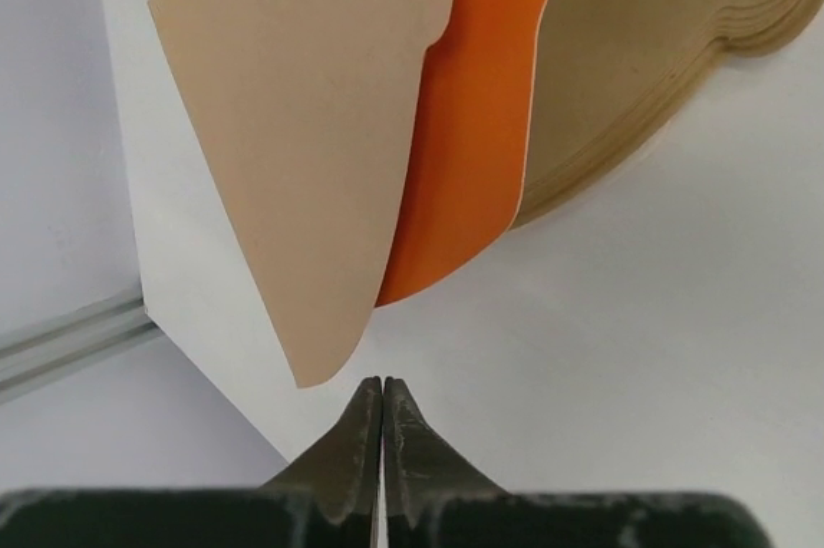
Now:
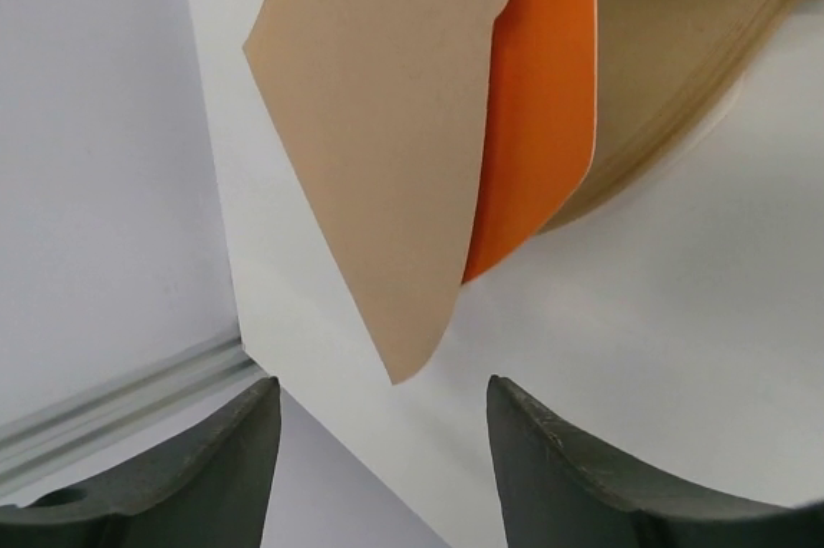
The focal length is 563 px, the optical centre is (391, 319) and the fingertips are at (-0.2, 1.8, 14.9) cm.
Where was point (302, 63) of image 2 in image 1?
[214, 38]
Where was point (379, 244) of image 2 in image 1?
[291, 251]
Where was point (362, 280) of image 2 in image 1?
[271, 285]
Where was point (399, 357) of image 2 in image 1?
[307, 366]
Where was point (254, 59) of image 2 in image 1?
[160, 18]
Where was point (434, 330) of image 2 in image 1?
[343, 348]
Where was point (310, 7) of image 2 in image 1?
out of view
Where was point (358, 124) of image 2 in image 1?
[273, 119]
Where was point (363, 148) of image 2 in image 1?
[278, 146]
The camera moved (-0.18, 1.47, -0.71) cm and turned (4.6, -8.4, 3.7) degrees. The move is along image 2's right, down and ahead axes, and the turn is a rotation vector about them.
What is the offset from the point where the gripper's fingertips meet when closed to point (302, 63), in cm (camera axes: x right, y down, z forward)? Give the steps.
In image 1: (214, 38)
Lens distortion: small
With the camera's turn undone = (214, 38) rotated by (-4.6, 8.4, -3.7) degrees = (291, 110)
Parallax in y = 110 - 63 = 47 px
Pixels from centre = 110 - 319 = -209 px
Depth = (focal length × move down - pixels from centre × move ahead) / parallax = (563 × 1.47 - (-209) × (-0.71)) / 47 = (827.61 - 148.39) / 47 = 679.22 / 47 = 14.5 cm
Right of the camera = (x - centre x) × depth / focal length = (302 - 391) × 14.5 / 563 = -2.3 cm
Down from the camera = (y - centre y) × depth / focal length = (63 - 319) × 14.5 / 563 = -6.6 cm
Offset = (right, down, depth) - fingertips = (-2.3, -6.6, 14.5) - (-0.2, 1.8, 14.9) = (-2.1, -8.4, -0.4) cm
Would the fingertips close on that exact spot? no
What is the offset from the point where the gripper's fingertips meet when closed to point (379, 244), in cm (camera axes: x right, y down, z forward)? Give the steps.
In image 1: (291, 251)
Lens distortion: small
With the camera's turn undone = (291, 251) rotated by (-4.6, 8.4, -3.7) degrees = (372, 301)
Parallax in y = 301 - 244 = 57 px
Pixels from centre = 301 - 319 = -18 px
Depth = (focal length × move down - pixels from centre × move ahead) / parallax = (563 × 1.47 - (-18) × (-0.71)) / 57 = (827.61 - 12.78) / 57 = 814.83 / 57 = 14.3 cm
Right of the camera = (x - centre x) × depth / focal length = (379 - 391) × 14.3 / 563 = -0.3 cm
Down from the camera = (y - centre y) × depth / focal length = (244 - 319) × 14.3 / 563 = -1.9 cm
Offset = (right, down, depth) - fingertips = (-0.3, -1.9, 14.3) - (-0.2, 1.8, 14.9) = (-0.1, -3.7, -0.6) cm
Would the fingertips close on that exact spot? no
